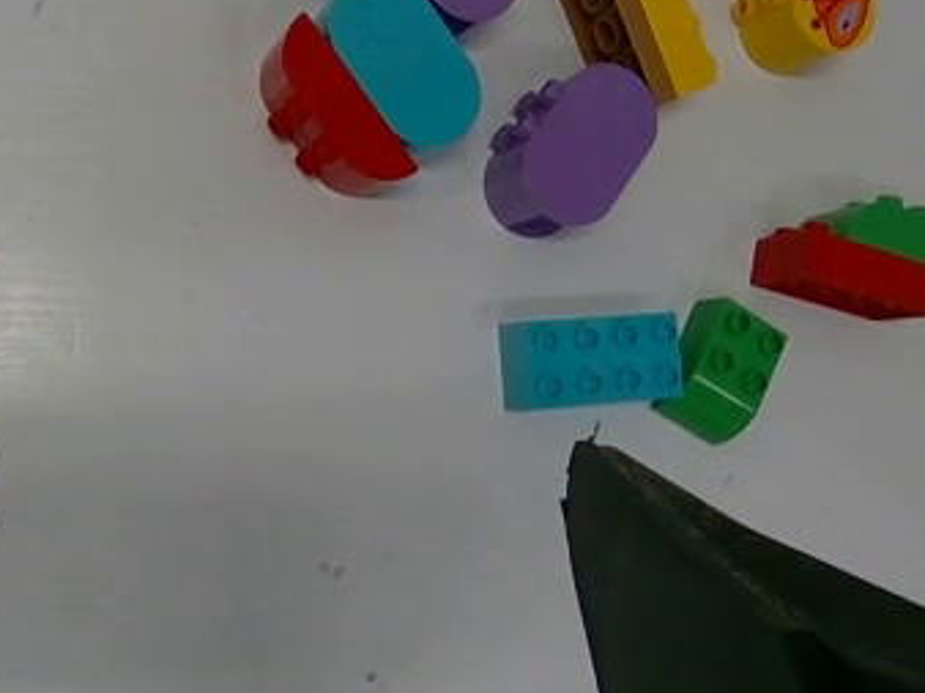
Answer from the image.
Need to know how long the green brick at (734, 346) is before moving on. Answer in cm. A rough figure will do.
5 cm
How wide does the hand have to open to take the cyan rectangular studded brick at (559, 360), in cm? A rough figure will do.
3 cm
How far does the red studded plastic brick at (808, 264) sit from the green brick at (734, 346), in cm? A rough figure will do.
4 cm
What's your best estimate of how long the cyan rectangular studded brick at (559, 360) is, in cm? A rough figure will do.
7 cm
